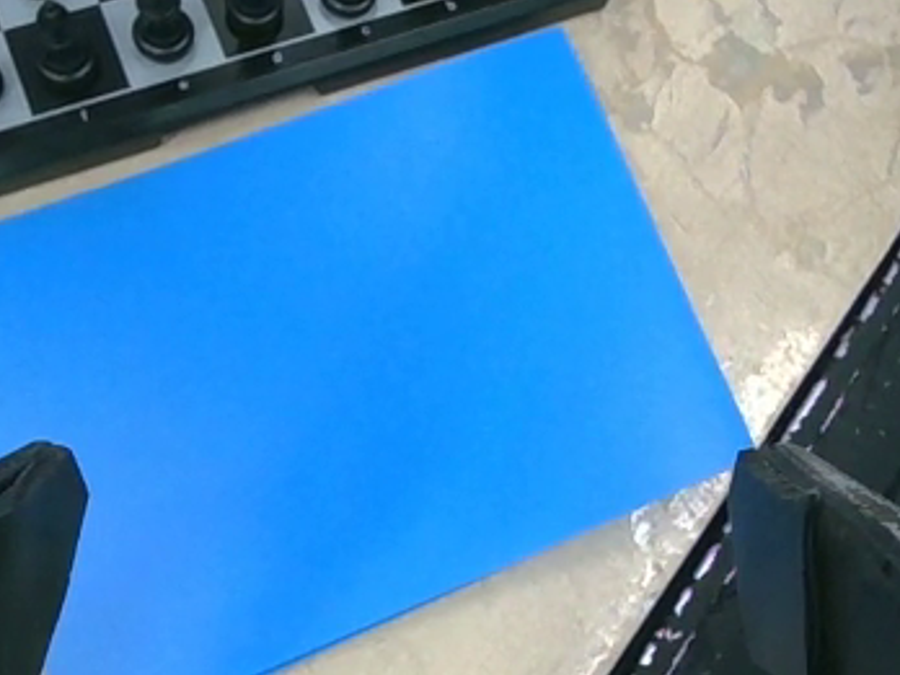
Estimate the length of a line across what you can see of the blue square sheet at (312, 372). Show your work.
True size ≈ 15.7 cm
Opposite edges: (211, 151), (417, 603)
Apparent size = √((417 − 211)² + (603 − 151)²) = 497 px
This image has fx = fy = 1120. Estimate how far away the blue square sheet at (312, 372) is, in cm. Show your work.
Depth = focal length × true size ÷ apparent size = 1120 × 15.7 ÷ 497 = 35.4 cm
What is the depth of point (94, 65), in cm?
35.3
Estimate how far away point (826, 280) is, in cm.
39.9
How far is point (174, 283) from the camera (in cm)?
34.9
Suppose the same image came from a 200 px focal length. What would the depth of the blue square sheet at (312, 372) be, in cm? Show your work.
Depth = focal length × true size ÷ apparent size = 200 × 15.7 ÷ 497 = 6.3 cm
